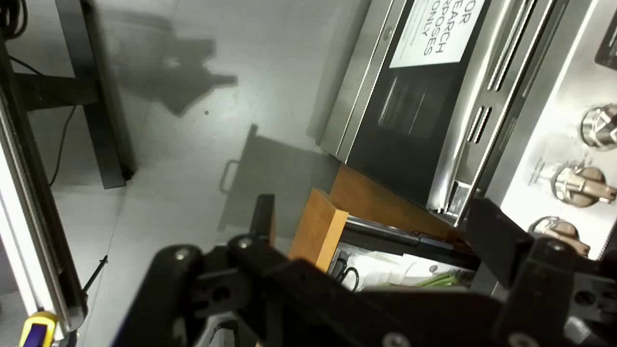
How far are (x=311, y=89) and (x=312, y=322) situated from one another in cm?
124.7

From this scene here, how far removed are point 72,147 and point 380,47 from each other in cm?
100.9

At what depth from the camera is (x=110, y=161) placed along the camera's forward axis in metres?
1.083

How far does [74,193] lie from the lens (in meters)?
1.160

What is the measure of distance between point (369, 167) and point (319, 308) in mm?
807

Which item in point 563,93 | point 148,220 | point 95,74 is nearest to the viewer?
point 563,93

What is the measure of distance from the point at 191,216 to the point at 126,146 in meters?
0.322

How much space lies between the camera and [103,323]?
1.278 m

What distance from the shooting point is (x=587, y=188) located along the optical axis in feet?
1.314

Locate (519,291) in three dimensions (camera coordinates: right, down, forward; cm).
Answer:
(5.2, 2.9, 8.7)

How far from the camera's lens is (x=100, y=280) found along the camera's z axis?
1.242 metres

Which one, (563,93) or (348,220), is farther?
(348,220)

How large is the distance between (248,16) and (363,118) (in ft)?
1.783

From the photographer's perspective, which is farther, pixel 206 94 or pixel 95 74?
pixel 206 94

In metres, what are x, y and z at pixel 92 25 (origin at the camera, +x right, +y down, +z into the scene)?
(-0.660, -0.453, 1.079)

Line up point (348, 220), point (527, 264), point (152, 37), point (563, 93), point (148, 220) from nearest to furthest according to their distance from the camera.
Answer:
1. point (527, 264)
2. point (563, 93)
3. point (348, 220)
4. point (152, 37)
5. point (148, 220)

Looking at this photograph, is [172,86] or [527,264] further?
[172,86]

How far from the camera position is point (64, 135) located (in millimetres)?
1121

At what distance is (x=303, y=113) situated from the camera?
4.237 ft

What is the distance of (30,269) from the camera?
1.211 ft

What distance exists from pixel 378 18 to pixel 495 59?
641 millimetres

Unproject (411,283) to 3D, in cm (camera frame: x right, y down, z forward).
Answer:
(18.1, 19.3, 62.3)

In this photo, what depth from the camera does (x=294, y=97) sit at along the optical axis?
1.272m
